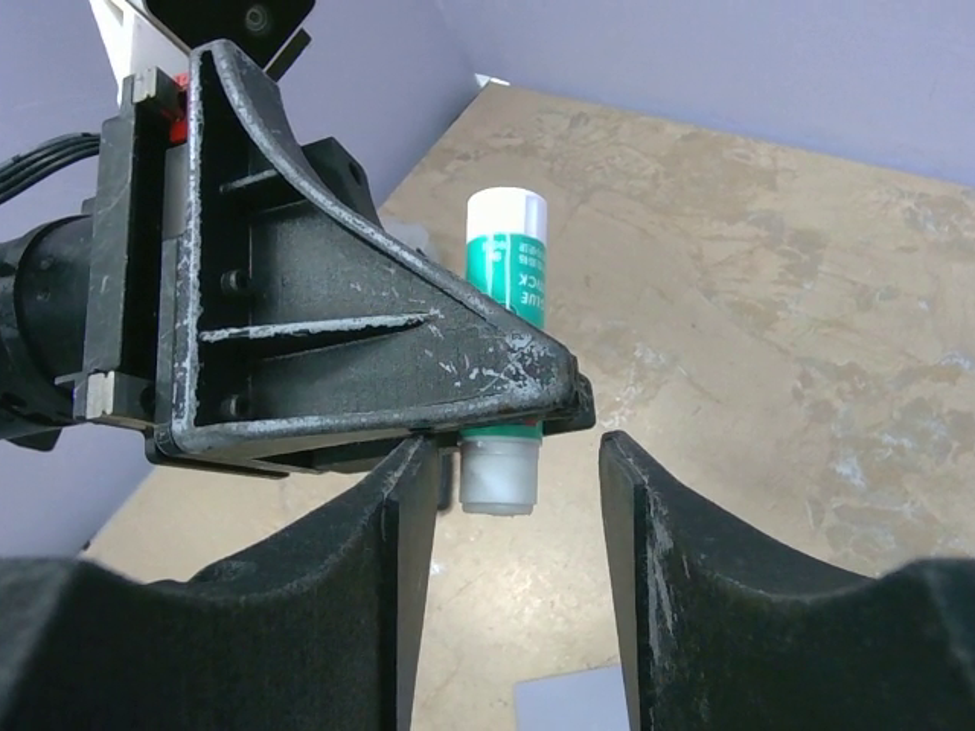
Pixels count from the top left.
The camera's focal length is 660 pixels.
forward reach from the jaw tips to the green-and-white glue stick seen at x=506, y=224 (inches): 2.0
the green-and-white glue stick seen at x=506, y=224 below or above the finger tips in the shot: above
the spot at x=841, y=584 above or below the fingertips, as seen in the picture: below
